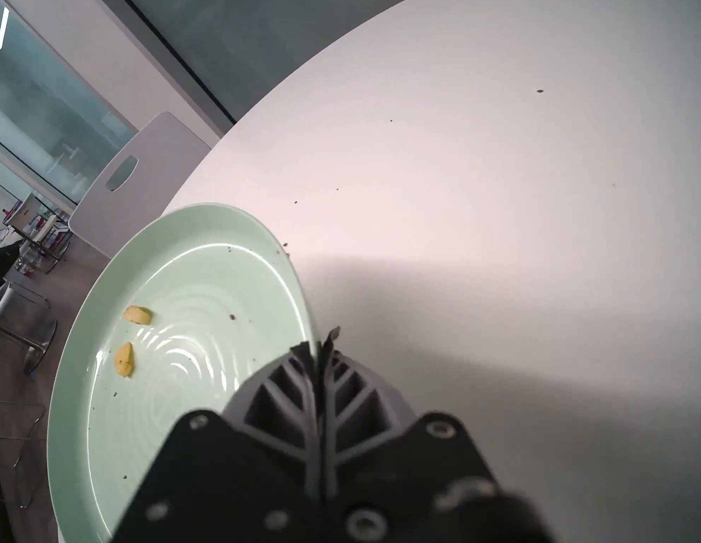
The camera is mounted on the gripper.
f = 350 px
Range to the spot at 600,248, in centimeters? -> 17 centimeters.
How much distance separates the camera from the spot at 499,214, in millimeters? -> 217 millimeters.
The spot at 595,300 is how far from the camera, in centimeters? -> 16 centimeters.
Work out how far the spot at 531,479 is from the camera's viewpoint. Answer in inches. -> 5 inches.
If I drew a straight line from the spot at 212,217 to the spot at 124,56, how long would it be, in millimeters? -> 1200 millimeters.
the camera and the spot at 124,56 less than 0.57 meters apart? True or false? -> False.
